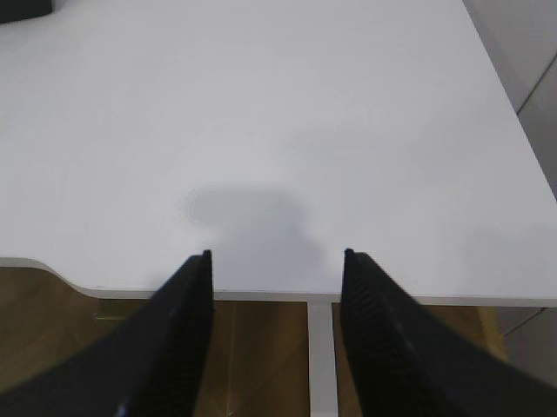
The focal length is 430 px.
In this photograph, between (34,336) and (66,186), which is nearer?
(66,186)

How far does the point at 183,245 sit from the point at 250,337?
96.9 centimetres

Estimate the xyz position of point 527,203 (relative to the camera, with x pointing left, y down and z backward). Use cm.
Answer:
(-24.0, 1.1, -41.8)

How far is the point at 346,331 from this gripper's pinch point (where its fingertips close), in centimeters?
2.3

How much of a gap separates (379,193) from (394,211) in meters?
0.024

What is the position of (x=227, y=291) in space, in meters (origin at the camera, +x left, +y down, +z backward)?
(0.043, 0.080, -0.345)

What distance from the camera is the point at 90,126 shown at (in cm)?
42.7

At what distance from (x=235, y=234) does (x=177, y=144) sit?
0.117m

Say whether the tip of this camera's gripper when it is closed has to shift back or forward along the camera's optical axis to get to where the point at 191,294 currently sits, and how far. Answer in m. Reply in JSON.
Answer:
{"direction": "back", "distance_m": 0.026}

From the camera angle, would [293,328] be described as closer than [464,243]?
No

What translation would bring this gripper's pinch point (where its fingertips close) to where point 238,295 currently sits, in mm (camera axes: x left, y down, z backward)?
(33, 59, -227)

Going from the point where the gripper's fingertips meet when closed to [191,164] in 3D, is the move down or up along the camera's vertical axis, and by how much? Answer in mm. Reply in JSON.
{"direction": "up", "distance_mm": 52}

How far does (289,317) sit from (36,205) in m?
1.014

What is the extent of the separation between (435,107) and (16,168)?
1.419 feet

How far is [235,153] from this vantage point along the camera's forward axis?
0.425 metres

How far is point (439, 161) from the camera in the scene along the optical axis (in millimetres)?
441

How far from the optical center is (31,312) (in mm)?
1268

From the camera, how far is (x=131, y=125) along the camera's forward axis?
0.433 meters

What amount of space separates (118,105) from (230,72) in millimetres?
128

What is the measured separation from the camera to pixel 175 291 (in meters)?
0.094

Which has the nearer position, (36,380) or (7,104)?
(36,380)

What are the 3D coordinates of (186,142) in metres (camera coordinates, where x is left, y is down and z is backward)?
(0.094, -0.051, -0.428)

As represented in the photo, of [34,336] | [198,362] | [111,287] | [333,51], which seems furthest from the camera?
[34,336]

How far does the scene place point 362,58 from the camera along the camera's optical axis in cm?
52.6

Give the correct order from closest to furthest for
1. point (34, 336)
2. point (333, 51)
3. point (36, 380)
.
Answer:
point (36, 380) → point (333, 51) → point (34, 336)

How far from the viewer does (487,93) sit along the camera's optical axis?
0.507 metres

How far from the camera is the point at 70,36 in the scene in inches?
19.71
